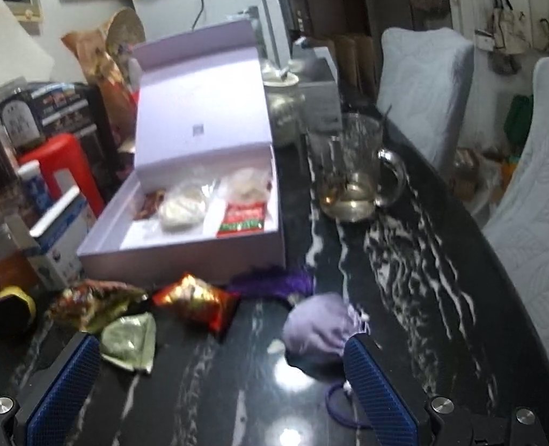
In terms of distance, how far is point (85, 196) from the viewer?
1.438ft

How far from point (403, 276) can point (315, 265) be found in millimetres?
93

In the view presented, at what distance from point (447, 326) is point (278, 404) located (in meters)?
0.160

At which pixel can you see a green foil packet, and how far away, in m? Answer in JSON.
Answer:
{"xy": [130, 342], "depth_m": 0.256}

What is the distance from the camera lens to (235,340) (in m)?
0.274

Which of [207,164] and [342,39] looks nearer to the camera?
[207,164]

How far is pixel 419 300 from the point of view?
0.281 metres

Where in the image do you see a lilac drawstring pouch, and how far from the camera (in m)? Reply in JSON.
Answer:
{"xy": [318, 337], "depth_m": 0.232}

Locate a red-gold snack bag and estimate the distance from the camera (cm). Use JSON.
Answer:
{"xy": [196, 301], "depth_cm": 27.4}

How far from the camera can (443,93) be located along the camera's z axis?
62.4 cm

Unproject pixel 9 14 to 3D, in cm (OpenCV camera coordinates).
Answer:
(-54.3, -47.7, 43.4)

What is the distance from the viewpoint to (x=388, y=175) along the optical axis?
479 millimetres

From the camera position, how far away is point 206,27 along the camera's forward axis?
0.502 m

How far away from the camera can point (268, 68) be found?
1.768ft

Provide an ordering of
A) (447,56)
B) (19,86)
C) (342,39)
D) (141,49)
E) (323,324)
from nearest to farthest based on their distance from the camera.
1. (323,324)
2. (19,86)
3. (141,49)
4. (447,56)
5. (342,39)

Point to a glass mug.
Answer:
(356,176)

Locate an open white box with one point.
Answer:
(101, 251)

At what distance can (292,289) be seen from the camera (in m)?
0.306

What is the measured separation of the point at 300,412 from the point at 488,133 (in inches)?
89.94

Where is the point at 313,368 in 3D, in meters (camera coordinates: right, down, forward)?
(0.034, 0.113, 0.241)

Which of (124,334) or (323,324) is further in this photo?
(124,334)

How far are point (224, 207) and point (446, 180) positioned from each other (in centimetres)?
56.5
